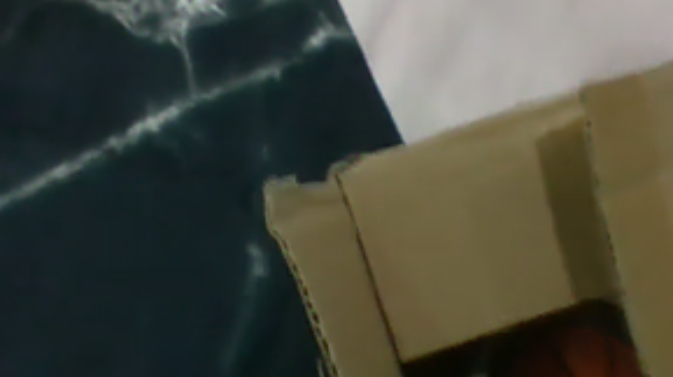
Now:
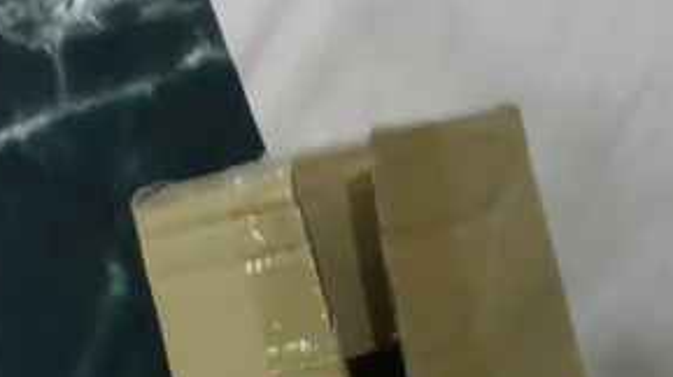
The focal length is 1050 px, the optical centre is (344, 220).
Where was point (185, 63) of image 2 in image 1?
[309, 46]
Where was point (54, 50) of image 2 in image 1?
[180, 41]
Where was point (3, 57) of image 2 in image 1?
[131, 51]
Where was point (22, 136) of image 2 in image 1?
[155, 128]
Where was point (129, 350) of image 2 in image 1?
[275, 329]
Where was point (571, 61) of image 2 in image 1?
out of view
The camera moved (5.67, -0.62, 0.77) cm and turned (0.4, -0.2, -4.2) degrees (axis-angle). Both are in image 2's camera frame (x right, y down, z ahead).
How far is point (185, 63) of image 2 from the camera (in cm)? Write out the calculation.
In image 1: (309, 46)
Lens distortion: small
With the camera's turn undone = (309, 46) rotated by (-0.4, 0.2, 4.2) degrees = (325, 52)
Shift in x = 325 - 185 = 140 px
Pixels from centre = 325 - 344 = -19 px
Depth = (focal length × move right - pixels from centre × move ahead) / shift = (1050 × 5.67 - (-19) × 0.77) / 140 = (5953.5 - (-14.63)) / 140 = 5968.13 / 140 = 42.6 cm
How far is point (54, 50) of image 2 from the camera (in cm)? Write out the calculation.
In image 1: (180, 41)
Lens distortion: small
With the camera's turn undone = (180, 41) rotated by (-0.4, 0.2, 4.2) degrees = (197, 37)
Shift in x = 197 - 54 = 143 px
Pixels from centre = 197 - 344 = -147 px
Depth = (focal length × move right - pixels from centre × move ahead) / shift = (1050 × 5.67 - (-147) × 0.77) / 143 = (5953.5 - (-113.19)) / 143 = 6066.69 / 143 = 42.4 cm
